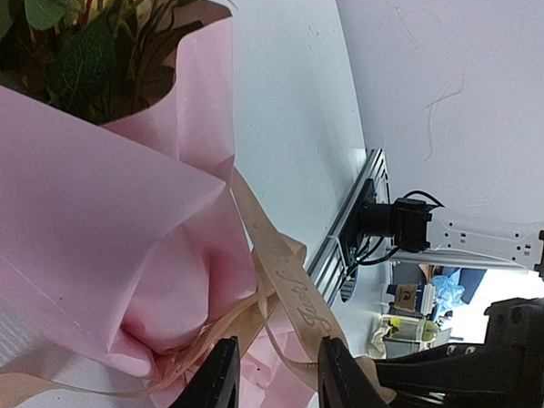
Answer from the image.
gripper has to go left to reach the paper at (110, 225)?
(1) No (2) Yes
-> 2
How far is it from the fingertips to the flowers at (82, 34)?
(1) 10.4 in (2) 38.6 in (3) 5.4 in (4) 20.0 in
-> 3
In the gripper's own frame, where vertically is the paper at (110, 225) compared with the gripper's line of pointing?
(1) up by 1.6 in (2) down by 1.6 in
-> 1
